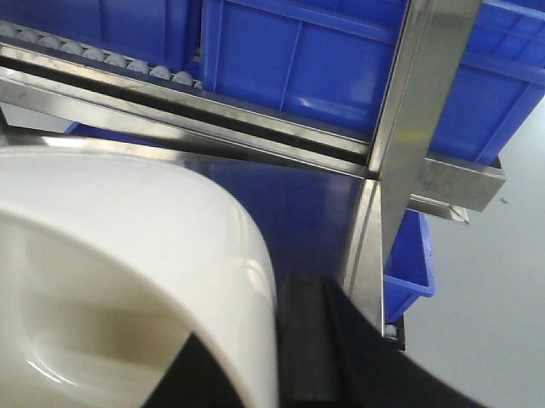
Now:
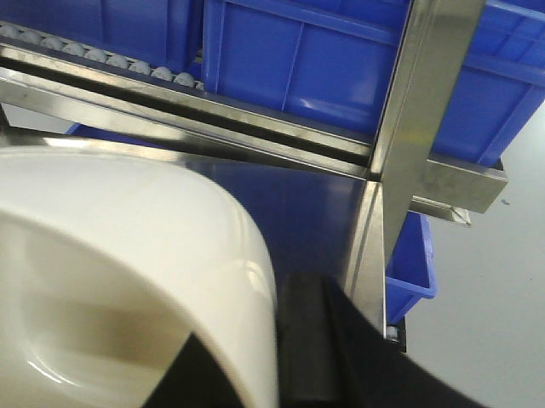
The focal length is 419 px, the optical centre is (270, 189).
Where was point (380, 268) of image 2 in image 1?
[378, 266]
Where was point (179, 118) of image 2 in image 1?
[177, 117]
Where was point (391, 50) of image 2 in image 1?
[389, 49]
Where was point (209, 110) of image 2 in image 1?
[207, 108]
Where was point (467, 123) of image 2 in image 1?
[465, 122]
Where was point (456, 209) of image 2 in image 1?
[454, 207]
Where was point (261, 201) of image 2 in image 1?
[259, 199]
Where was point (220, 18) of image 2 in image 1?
[219, 17]
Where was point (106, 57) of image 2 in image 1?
[105, 56]
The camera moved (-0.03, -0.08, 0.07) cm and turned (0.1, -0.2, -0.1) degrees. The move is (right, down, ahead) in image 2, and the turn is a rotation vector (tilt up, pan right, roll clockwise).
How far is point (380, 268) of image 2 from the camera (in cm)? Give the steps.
Match in image 1: (378, 266)
Lens distortion: small
Without the rotation = (378, 266) rotated by (-0.1, 0.2, 0.1) degrees = (379, 267)
Disparity in x = 379 - 380 = -1 px, too small to triangulate
Estimated depth ~ 43.3 cm
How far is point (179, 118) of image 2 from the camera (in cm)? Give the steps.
Match in image 1: (177, 117)
Lens distortion: small
Without the rotation = (177, 117) rotated by (-0.1, 0.2, 0.1) degrees = (179, 118)
Disparity in x = 179 - 179 = 0 px, too small to triangulate
Estimated depth ~ 57.5 cm
